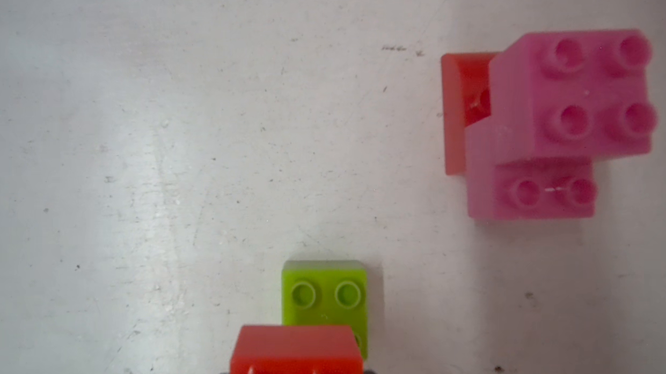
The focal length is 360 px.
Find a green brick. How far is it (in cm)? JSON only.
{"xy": [323, 288], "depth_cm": 13.3}
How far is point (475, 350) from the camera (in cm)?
15.0
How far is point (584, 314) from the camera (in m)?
0.15
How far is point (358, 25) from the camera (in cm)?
15.5
